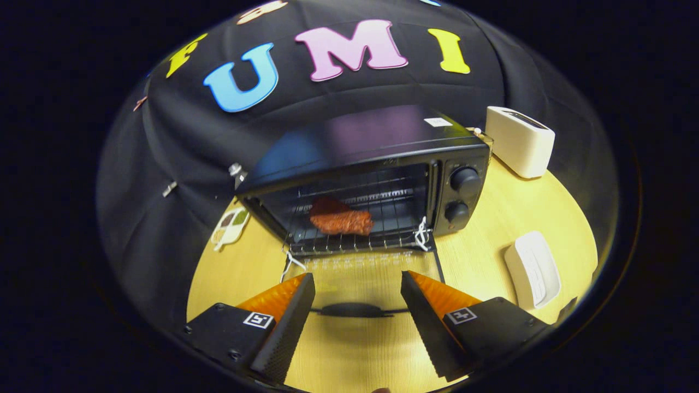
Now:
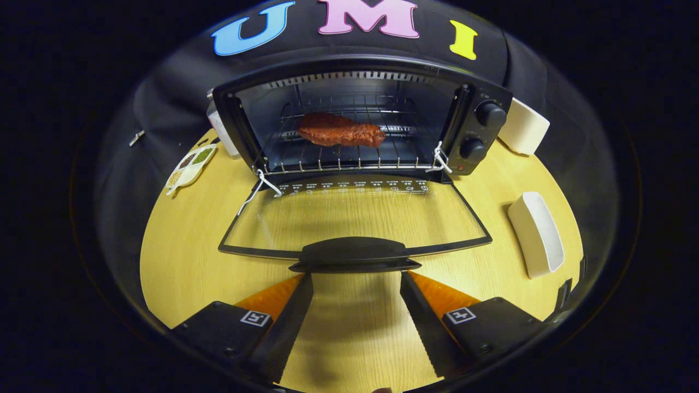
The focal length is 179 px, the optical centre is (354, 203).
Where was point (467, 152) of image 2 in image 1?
[451, 216]
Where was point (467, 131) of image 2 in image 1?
[446, 201]
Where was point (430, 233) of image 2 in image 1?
hidden
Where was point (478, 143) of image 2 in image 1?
[461, 207]
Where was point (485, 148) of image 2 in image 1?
[469, 208]
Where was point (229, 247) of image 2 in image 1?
hidden
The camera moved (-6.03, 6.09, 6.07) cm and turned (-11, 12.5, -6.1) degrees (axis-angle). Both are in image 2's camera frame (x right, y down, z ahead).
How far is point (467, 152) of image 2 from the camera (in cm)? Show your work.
Same point in image 1: (451, 216)
Lens distortion: too large to triangulate
Depth by eye ~ 17.9 cm
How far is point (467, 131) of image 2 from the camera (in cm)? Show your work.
Same point in image 1: (446, 201)
Lens distortion: too large to triangulate
Depth by eye ~ 16.1 cm
